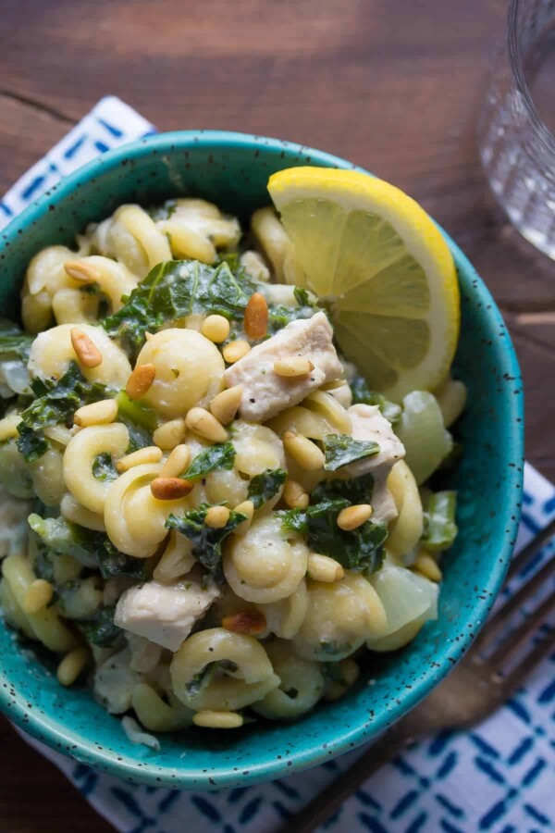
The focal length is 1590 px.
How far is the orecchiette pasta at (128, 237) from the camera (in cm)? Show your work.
Opposite edges: (119, 206), (165, 262)
Real size ≈ 1.9 cm
Size in the image = √((165 - 119)² + (262 - 206)²) = 72 px
Distance = focal length × real size / size in the image = 1590 × 1.9 / 72 = 42.0 cm
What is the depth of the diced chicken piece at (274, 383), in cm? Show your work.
Opposite edges: (226, 387), (331, 325)
Real size ≈ 2.9 cm
Size in the image = √((331 - 226)² + (387 - 325)²) = 122 px
Distance = focal length × real size / size in the image = 1590 × 2.9 / 122 = 37.8 cm
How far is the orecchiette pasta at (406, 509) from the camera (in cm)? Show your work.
Opposite edges: (401, 459), (403, 558)
Real size ≈ 2.5 cm
Size in the image = √((403 - 401)² + (558 - 459)²) = 99 px
Distance = focal length × real size / size in the image = 1590 × 2.5 / 99 = 40.2 cm
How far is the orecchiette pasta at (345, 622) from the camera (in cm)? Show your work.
Opposite edges: (301, 624), (386, 624)
Real size ≈ 2.1 cm
Size in the image = 386 - 301 = 85 px
Distance = focal length × real size / size in the image = 1590 × 2.1 / 85 = 39.3 cm
